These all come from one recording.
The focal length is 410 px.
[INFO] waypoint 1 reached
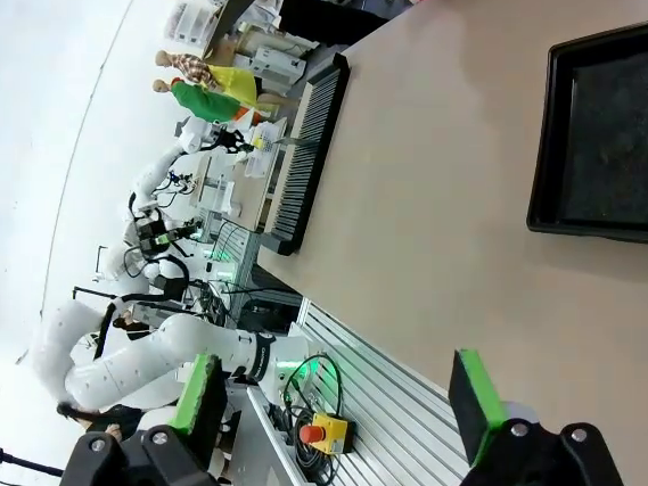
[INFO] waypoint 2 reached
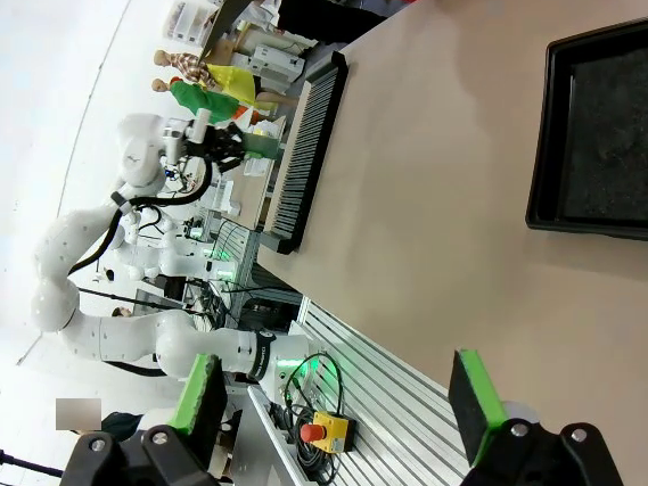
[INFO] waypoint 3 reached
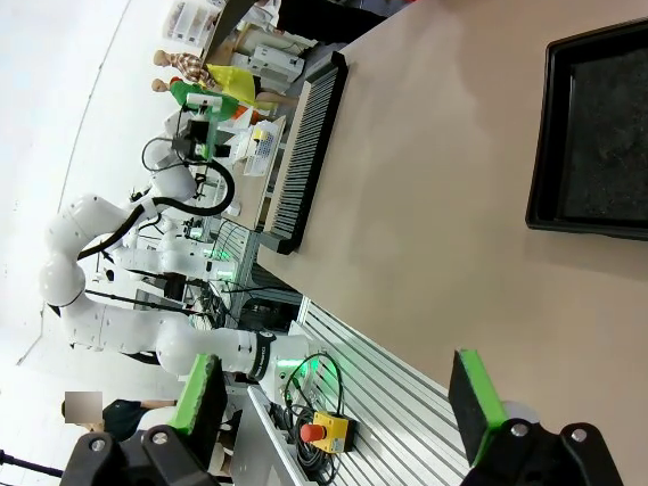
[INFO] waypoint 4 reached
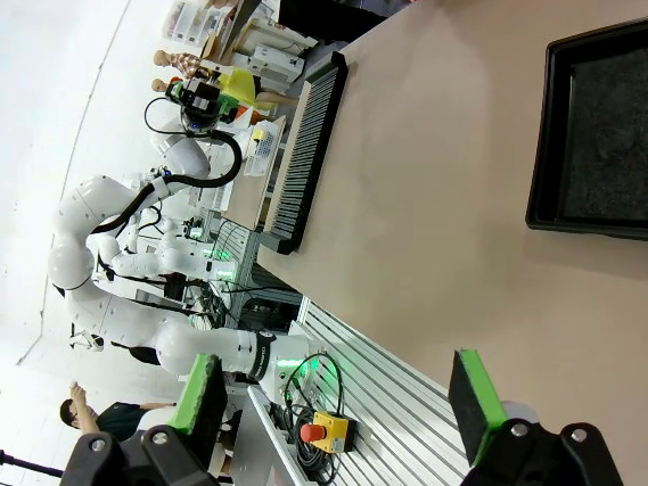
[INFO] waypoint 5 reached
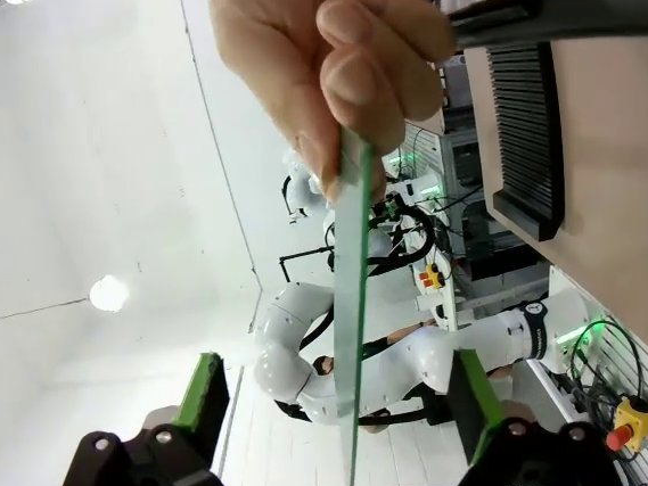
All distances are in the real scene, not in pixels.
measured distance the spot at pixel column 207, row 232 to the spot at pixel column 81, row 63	285.9 cm
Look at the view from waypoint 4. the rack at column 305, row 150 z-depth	95.4 cm
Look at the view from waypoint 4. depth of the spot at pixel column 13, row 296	433.6 cm
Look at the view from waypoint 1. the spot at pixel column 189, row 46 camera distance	458.2 cm
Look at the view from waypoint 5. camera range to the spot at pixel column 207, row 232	537.3 cm
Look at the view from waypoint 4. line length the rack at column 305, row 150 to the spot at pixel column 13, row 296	541.3 cm
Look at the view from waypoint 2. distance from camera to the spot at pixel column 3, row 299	427.9 cm
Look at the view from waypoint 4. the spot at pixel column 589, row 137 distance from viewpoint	29.8 cm
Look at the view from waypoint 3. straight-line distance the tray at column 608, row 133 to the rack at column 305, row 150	74.4 cm
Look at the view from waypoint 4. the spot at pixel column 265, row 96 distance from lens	430.4 cm
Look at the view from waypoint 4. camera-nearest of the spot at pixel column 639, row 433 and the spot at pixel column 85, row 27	the spot at pixel column 639, row 433
